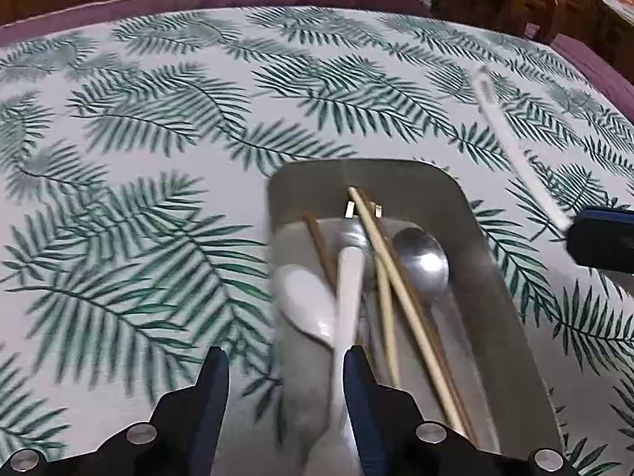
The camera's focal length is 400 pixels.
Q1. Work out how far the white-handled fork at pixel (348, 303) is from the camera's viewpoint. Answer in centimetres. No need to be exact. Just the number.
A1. 22

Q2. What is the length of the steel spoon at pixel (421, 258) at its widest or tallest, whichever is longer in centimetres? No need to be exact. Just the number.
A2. 5

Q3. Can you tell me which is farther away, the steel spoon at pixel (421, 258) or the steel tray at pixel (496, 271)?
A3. steel spoon

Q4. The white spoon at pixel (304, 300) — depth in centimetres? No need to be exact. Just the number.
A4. 22

